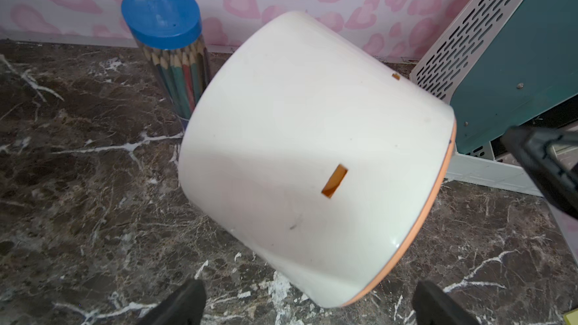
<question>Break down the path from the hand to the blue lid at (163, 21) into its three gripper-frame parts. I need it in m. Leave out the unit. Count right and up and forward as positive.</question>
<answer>-0.138, +0.109, +0.185</answer>
